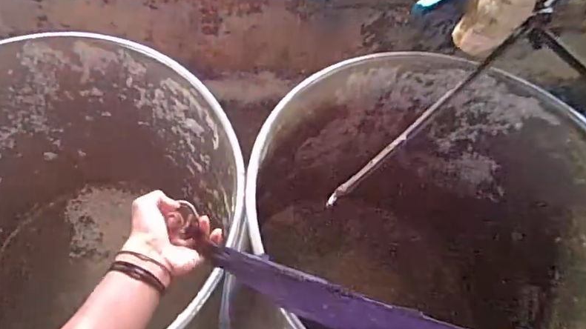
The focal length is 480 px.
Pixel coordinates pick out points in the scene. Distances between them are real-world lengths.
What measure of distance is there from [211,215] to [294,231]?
1.033 feet

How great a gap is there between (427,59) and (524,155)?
360 millimetres

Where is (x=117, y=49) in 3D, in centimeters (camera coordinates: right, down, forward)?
(-42.0, -27.6, 109.4)

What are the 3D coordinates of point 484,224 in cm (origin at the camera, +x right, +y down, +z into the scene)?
(53.4, 17.5, 149.6)

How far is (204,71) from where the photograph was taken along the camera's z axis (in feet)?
6.76

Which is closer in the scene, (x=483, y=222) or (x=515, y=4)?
(x=515, y=4)

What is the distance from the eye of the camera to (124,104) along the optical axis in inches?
51.74

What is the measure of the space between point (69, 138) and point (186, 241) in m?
0.93

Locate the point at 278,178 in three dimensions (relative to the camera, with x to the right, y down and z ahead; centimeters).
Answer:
(-5.3, 4.4, 153.1)

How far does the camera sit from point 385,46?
6.575ft

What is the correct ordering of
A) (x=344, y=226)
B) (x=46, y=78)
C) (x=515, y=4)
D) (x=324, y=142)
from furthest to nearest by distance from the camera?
(x=344, y=226) > (x=324, y=142) > (x=46, y=78) > (x=515, y=4)

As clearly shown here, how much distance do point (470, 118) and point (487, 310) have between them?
0.54 m

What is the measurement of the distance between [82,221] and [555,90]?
1.46 metres

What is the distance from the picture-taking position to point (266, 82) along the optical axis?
7.087ft

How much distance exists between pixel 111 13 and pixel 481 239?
1526 mm

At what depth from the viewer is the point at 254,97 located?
2201 mm

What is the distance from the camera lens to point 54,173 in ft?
4.83

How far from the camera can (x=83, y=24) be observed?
1.80 metres

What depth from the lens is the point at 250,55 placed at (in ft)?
6.72

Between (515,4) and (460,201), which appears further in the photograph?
(460,201)

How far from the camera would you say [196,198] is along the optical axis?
1485 mm

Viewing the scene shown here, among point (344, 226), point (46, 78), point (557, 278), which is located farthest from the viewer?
point (344, 226)

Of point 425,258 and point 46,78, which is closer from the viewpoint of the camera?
point 46,78
